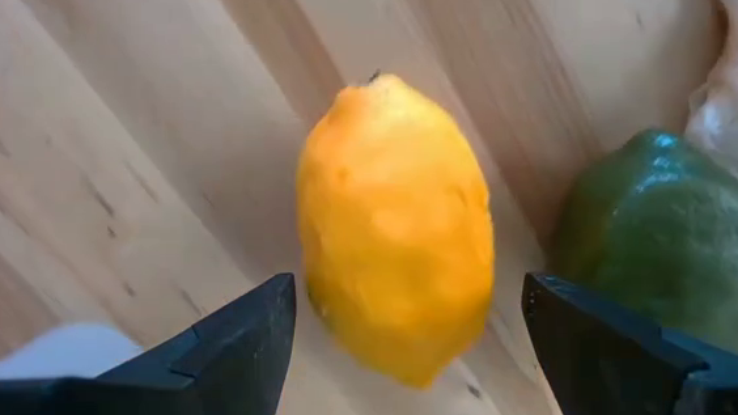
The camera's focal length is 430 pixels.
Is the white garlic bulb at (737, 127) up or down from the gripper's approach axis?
up
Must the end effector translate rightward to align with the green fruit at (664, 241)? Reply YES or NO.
YES
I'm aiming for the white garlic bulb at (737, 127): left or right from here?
right
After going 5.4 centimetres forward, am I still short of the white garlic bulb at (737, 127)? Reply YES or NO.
NO
